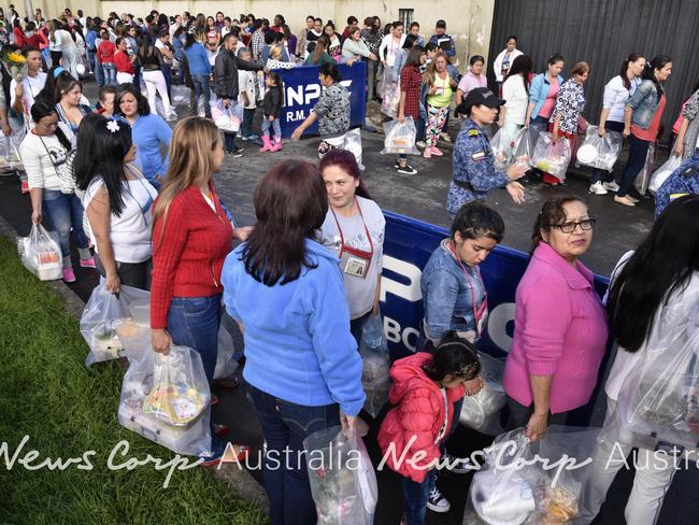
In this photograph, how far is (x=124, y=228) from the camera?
3428mm

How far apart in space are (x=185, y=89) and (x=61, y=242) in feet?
30.1

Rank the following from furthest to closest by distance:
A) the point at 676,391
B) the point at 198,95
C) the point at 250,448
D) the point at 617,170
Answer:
the point at 198,95 > the point at 617,170 > the point at 250,448 > the point at 676,391

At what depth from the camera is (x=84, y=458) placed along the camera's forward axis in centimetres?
332

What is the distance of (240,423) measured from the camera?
3783 millimetres

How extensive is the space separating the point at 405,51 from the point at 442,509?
10.5m

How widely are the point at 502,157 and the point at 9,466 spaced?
686 centimetres

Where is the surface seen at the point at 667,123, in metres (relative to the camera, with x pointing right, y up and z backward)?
(5.60, 2.46, -10.26)

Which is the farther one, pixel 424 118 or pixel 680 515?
pixel 424 118

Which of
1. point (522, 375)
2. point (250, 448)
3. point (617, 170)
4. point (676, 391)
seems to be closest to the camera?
point (676, 391)

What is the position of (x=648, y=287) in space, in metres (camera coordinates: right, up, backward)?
(1.22, -0.10, -2.38)

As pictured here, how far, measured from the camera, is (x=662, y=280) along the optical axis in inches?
92.1

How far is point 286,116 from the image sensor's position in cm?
950

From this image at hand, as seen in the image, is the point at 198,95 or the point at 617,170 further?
the point at 198,95

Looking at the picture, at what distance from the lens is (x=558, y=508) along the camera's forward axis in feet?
8.84

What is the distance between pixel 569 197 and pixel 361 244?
1086 millimetres

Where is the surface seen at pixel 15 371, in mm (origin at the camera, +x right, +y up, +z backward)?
(-2366, -773, -4121)

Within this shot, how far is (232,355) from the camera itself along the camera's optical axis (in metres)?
4.18

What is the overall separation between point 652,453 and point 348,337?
4.90 ft

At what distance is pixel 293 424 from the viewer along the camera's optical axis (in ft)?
7.89

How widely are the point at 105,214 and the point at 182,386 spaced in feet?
3.57

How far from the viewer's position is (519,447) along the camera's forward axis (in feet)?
8.84

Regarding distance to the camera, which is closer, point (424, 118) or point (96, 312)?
point (96, 312)
